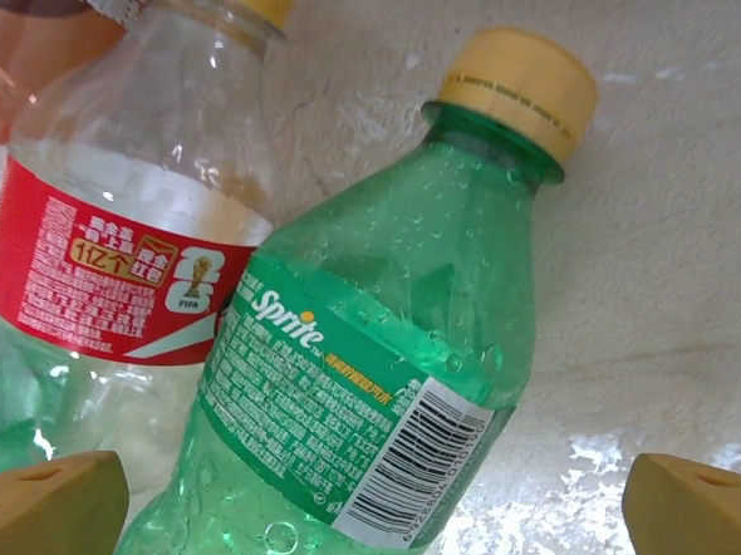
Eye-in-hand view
1. Tell me whether the brown bottle at column 27, row 40 is left or right of the end effector.
Left.
2. In the gripper's frame, where vertically is the green bottle at column 367, row 371 compared with the gripper's line of pointing?
Up by 24 millimetres.
3. Which way, up or down in the wrist camera picture, should the jaws move so they point straight at the brown bottle at column 27, row 40?
Up.
4. What's the along-axis gap between the gripper tips and the brown bottle at column 27, row 40?
Around 57 millimetres.
